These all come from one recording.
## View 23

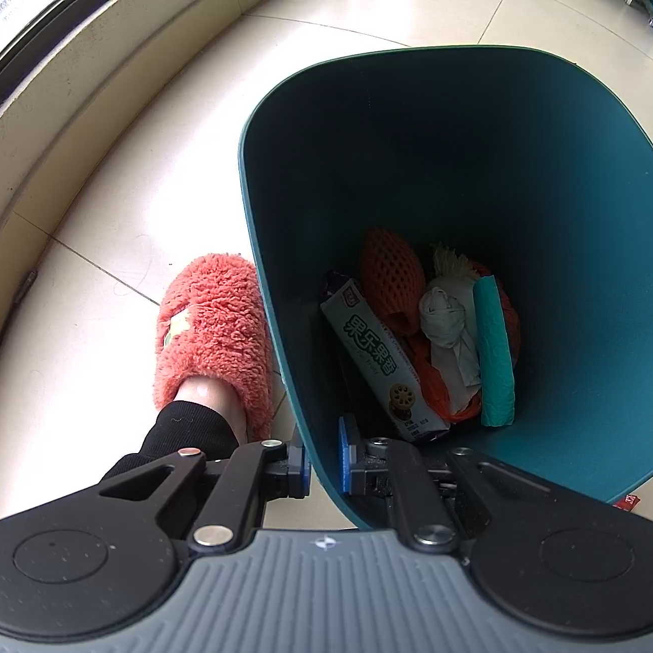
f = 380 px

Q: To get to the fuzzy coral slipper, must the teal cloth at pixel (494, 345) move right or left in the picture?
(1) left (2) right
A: (1)
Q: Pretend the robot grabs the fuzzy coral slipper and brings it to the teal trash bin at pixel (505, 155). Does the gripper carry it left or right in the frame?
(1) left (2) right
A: (2)
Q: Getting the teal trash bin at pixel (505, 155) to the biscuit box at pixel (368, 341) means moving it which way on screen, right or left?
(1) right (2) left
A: (2)
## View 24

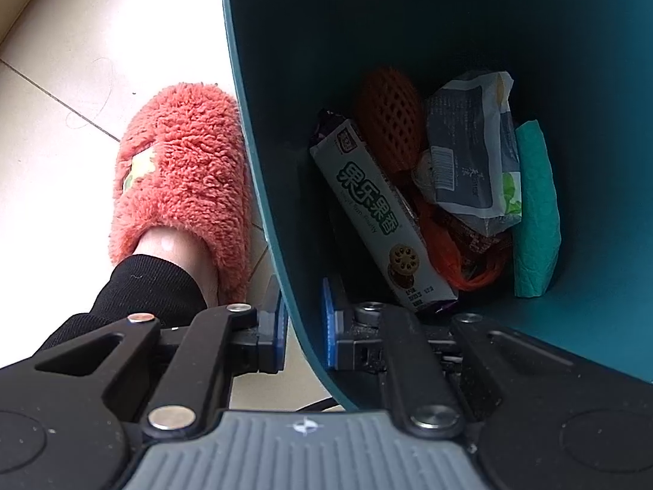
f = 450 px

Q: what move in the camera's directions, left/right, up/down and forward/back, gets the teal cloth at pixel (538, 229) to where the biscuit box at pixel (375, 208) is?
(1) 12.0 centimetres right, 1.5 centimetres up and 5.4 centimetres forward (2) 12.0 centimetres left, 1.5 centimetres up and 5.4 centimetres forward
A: (2)
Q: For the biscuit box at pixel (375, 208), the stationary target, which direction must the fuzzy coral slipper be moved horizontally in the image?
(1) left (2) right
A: (2)
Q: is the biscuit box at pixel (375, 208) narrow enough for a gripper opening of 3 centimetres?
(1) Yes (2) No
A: (2)
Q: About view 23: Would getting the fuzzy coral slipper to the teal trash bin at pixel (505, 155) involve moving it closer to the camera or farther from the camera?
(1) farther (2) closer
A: (2)
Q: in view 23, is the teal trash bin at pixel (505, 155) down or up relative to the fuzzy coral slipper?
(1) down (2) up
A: (2)
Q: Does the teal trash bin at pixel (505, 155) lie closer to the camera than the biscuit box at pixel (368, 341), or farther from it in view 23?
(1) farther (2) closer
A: (2)
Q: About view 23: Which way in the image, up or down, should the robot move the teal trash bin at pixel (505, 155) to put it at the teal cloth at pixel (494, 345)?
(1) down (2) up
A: (1)
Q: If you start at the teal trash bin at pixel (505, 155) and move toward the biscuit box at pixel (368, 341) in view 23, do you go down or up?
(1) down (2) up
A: (1)
